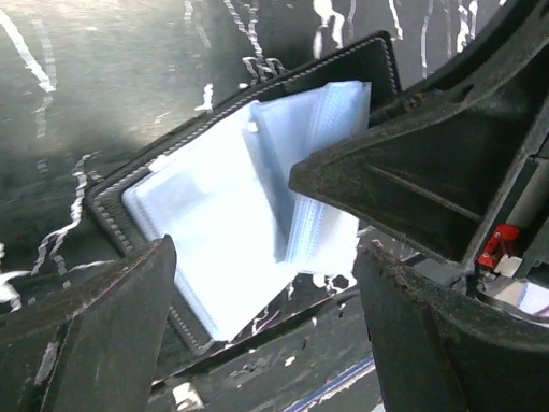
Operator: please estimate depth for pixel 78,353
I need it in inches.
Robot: Around 3.0 in
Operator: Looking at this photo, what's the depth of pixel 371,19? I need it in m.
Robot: Around 0.228 m
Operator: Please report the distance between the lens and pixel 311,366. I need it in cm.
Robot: Around 28.6 cm
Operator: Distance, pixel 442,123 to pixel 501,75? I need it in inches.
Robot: Around 1.0 in
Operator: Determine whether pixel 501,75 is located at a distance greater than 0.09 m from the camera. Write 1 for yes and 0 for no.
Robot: 1
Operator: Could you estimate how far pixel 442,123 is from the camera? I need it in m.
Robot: Around 0.146 m
